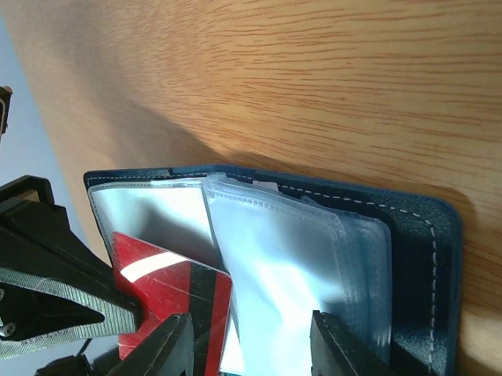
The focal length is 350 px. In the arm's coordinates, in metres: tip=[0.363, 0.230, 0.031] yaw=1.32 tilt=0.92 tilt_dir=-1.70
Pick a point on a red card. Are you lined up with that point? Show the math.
Red card: at (169, 283)
Going straight down, the gripper lands at: (294, 305)
Offset right in the picture ~ -0.053 m
Offset up in the picture ~ -0.020 m, after correcting for the viewing angle (in raw pixels, the point is above the landing spot)
Picture right, in the arm's axes = (cos(yaw), sin(yaw)) = (cos(1.32), sin(1.32)) = (0.248, 0.969)
Picture up, in the arm's axes = (-sin(yaw), cos(yaw)) = (-0.969, 0.248)
Move = offset right * picture right + offset up * picture up = -0.053 * (0.248, 0.969) + (-0.020) * (-0.969, 0.248) = (0.006, -0.056) m
Goal = tip + move = (0.363, 0.230) + (0.006, -0.056) = (0.369, 0.174) m
Distance to move = sqrt(0.006**2 + (-0.056)**2) = 0.056 m
Lined up (within 0.02 m)? 0.056 >= 0.02, so no
